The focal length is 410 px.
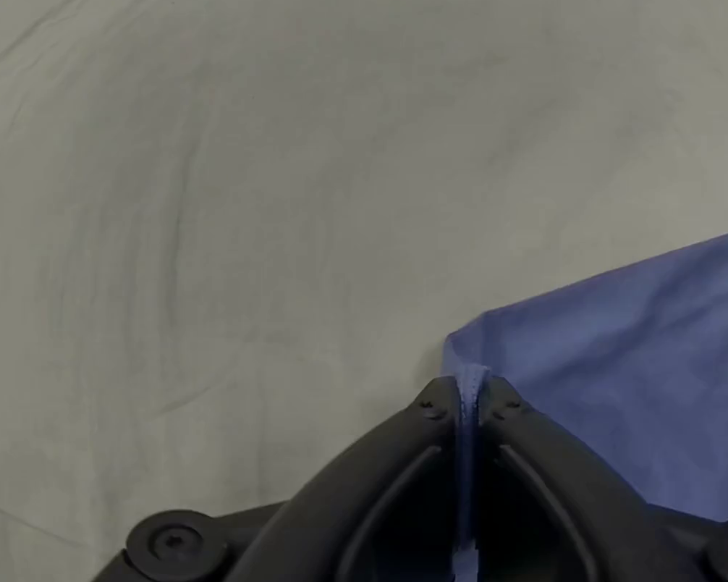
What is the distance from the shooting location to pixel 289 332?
16.7 cm

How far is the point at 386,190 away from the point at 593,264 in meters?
0.094

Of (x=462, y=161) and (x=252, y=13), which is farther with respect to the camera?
(x=252, y=13)

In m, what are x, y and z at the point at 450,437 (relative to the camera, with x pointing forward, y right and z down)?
(0.088, 0.018, 0.033)

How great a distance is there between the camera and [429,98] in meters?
0.184

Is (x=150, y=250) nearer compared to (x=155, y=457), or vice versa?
(x=155, y=457)

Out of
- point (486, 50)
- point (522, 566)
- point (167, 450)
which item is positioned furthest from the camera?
point (486, 50)

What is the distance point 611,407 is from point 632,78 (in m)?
0.172

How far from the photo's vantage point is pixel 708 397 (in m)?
0.115

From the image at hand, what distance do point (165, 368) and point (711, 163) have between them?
0.909ft

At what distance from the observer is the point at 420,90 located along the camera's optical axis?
0.612ft

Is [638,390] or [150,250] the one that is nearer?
[638,390]

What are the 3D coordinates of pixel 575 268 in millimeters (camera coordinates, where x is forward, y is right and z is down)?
(150, 84, -7)

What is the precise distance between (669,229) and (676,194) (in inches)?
0.80

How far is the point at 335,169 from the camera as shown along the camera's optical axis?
183 mm

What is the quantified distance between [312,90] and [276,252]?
0.090 meters

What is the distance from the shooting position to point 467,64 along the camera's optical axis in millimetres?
186

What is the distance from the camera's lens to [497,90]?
0.585 ft

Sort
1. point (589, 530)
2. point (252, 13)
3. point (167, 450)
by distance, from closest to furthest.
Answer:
point (589, 530)
point (167, 450)
point (252, 13)

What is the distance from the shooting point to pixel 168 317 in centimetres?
17.9

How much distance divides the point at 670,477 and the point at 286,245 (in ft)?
0.584

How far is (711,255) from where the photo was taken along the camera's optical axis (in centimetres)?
12.9

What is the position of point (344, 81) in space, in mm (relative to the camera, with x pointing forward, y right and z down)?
(197, -14, -108)
